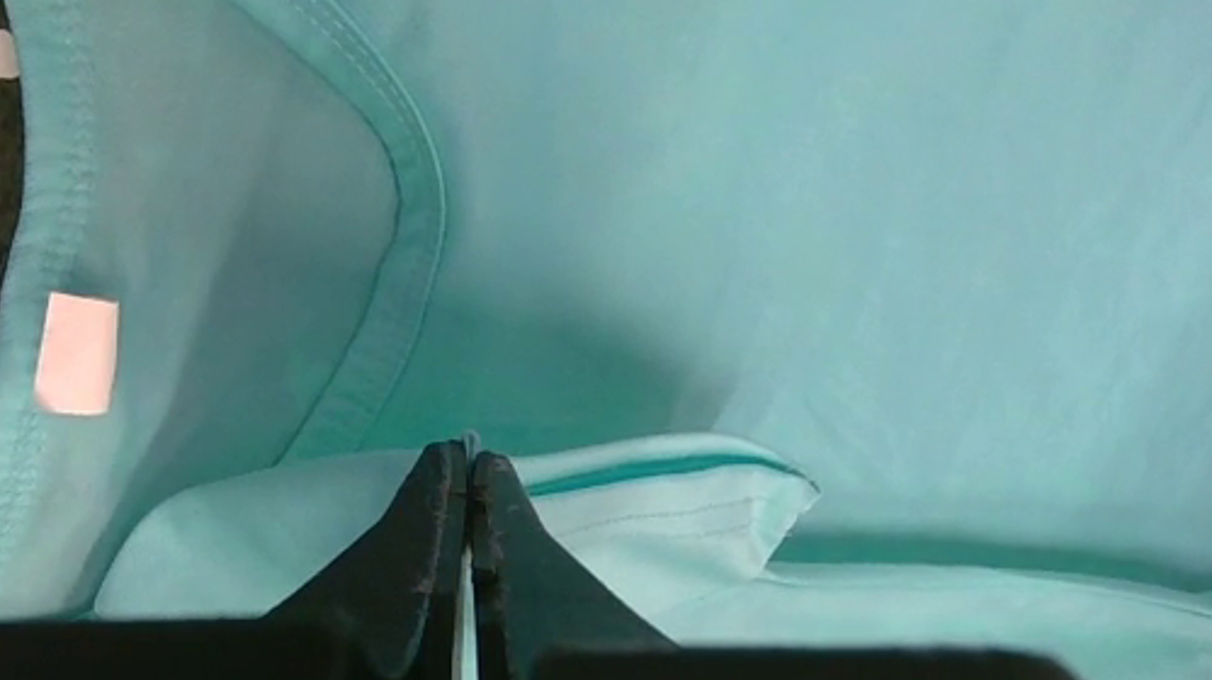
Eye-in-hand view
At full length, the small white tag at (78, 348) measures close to 3 cm.
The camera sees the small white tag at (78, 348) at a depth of 21 cm.
